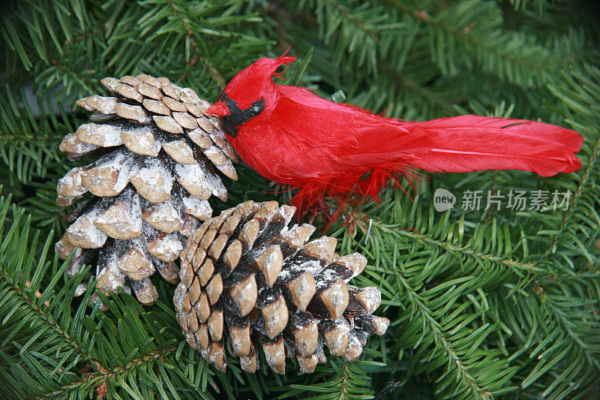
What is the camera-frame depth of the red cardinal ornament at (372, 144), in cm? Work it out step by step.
Opposite edges: (232, 77), (579, 167)
True span across the view: about 13.5 cm
Span in the image = sqrt((579 - 232)^2 + (167 - 77)^2) = 358 px
Focal length: about 2360 px
Distance = focal length * true span / span in the image = 2360 * 13.5 / 358 = 89.0 cm
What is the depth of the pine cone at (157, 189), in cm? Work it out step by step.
Opposite edges: (144, 73), (144, 305)
True span across the view: about 8.5 cm
Span in the image = 305 - 73 = 232 px
Distance = focal length * true span / span in the image = 2360 * 8.5 / 232 = 86.5 cm
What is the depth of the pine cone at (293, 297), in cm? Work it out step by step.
Opposite edges: (172, 298), (380, 297)
True span across the view: about 7.5 cm
Span in the image = sqrt((380 - 172)^2 + (298 - 297)^2) = 208 px
Distance = focal length * true span / span in the image = 2360 * 7.5 / 208 = 85.1 cm
